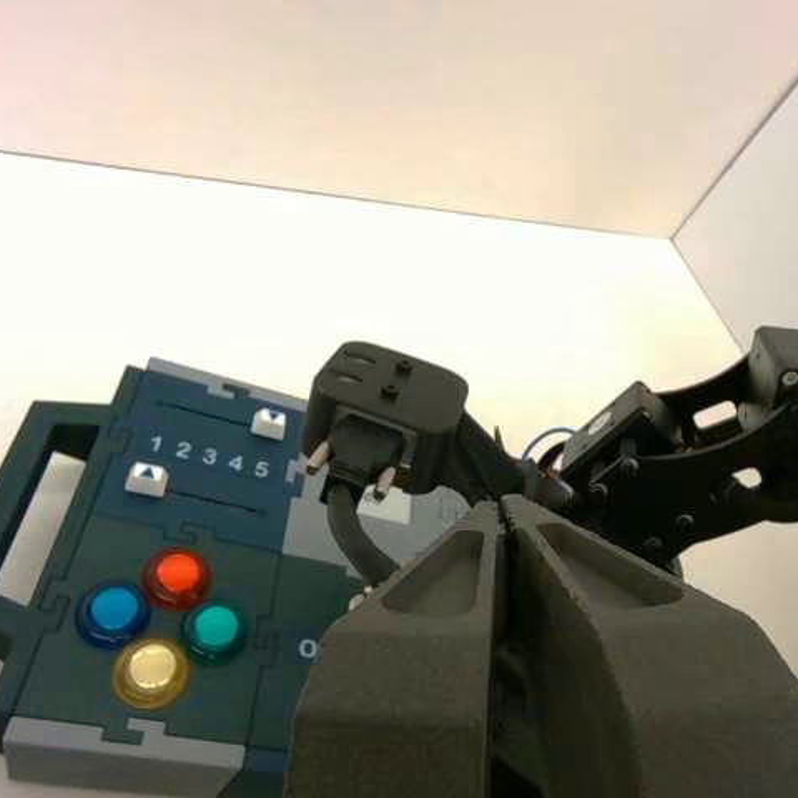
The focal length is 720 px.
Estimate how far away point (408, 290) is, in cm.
70.3
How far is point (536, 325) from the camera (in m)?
0.75
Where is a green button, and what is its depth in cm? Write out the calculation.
Location: (213, 630)
Endpoints: (194, 649), (231, 612)
Span in the image = √((231 − 194)² + (649 − 612)²) = 52 px
Physical span ≈ 2.4 cm
Depth = focal length × physical span / span in the image = 720 × 2.4 / 52 = 33.2 cm
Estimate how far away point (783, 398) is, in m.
0.20
